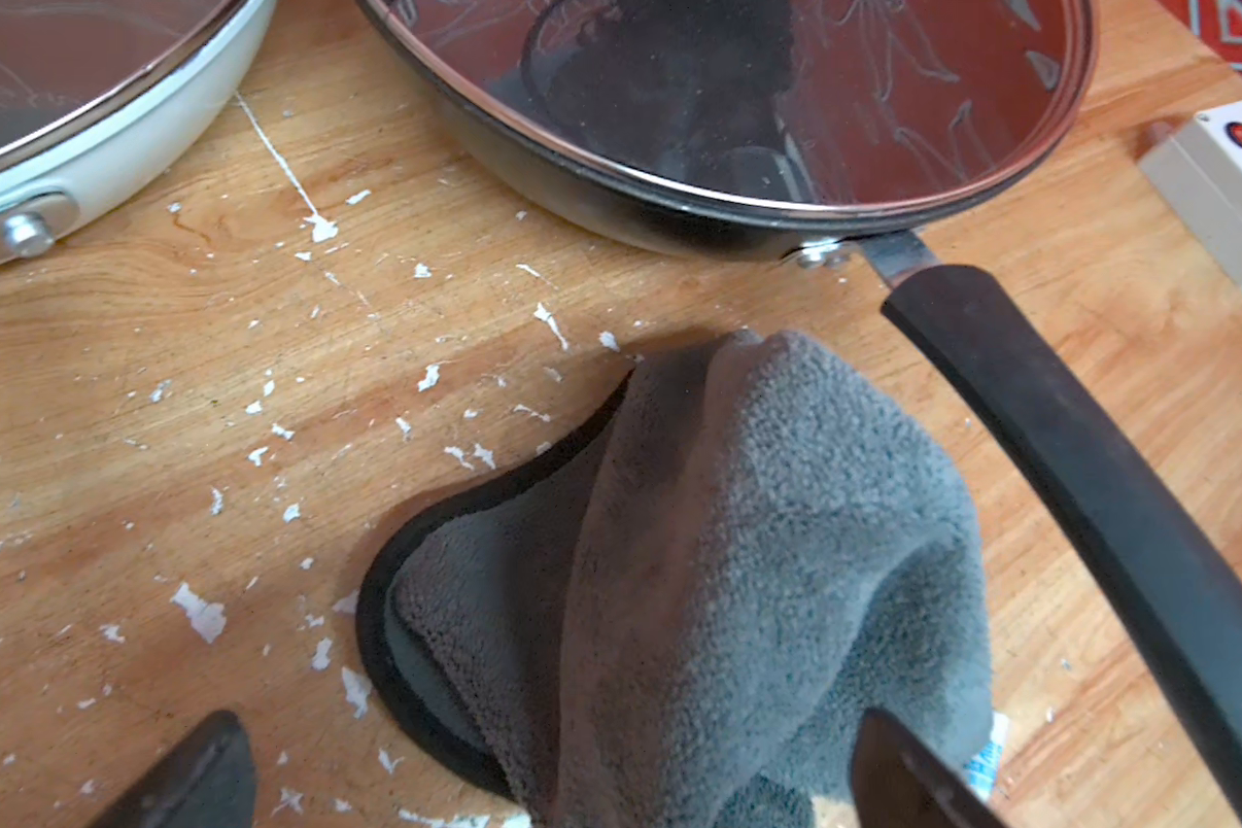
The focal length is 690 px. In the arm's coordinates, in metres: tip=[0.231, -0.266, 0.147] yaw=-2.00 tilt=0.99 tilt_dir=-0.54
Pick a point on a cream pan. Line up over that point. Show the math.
Cream pan: pixel (145, 148)
Where the gripper would land: (479, 758)
Error right in the image ≈ -0.113 m
Error up in the image ≈ 0.153 m
Image right, in the arm's axes = (cos(yaw), sin(yaw)) = (cos(-2.00), sin(-2.00)) = (-0.416, -0.909)
Image up, in the arm's axes = (-sin(yaw), cos(yaw)) = (0.909, -0.416)
Move = error right · image right + error up · image up = -0.113 · (-0.416, -0.909) + 0.153 · (0.909, -0.416) = (0.186, 0.039) m
New position = tip + move = (0.231, -0.266) + (0.186, 0.039) = (0.417, -0.227) m
Length of the move = √(0.186² + 0.039²) = 0.190 m
Lined up to begin with (within 0.02 m)? 0.190 ≥ 0.02, so no
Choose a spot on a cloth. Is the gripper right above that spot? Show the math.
Cloth: pixel (701, 601)
Where the gripper would land: (479, 758)
Error right in the image ≈ 0.038 m
Error up in the image ≈ 0.026 m
Image right, in the arm's axes = (cos(yaw), sin(yaw)) = (cos(-2.00), sin(-2.00)) = (-0.416, -0.909)
Image up, in the arm's axes = (-sin(yaw), cos(yaw)) = (0.909, -0.416)
Move = error right · image right + error up · image up = 0.038 · (-0.416, -0.909) + 0.026 · (0.909, -0.416) = (0.008, -0.045) m
New position = tip + move = (0.231, -0.266) + (0.008, -0.045) = (0.239, -0.311) m
Length of the move = √(0.008² + (-0.045)²) = 0.046 m
Lined up (within 0.02 m)? 0.046 ≥ 0.02, so no
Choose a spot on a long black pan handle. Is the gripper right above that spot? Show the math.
Long black pan handle: pixel (1149, 524)
Where the gripper would land: (479, 758)
Error right in the image ≈ 0.146 m
Error up in the image ≈ 0.043 m
Image right, in the arm's axes = (cos(yaw), sin(yaw)) = (cos(-2.00), sin(-2.00)) = (-0.416, -0.909)
Image up, in the arm's axes = (-sin(yaw), cos(yaw)) = (0.909, -0.416)
Move = error right · image right + error up · image up = 0.146 · (-0.416, -0.909) + 0.043 · (0.909, -0.416) = (-0.022, -0.151) m
New position = tip + move = (0.231, -0.266) + (-0.022, -0.151) = (0.209, -0.417) m
Length of the move = √((-0.022)² + (-0.151)²) = 0.153 m
Lined up (within 0.02 m)? 0.153 ≥ 0.02, so no
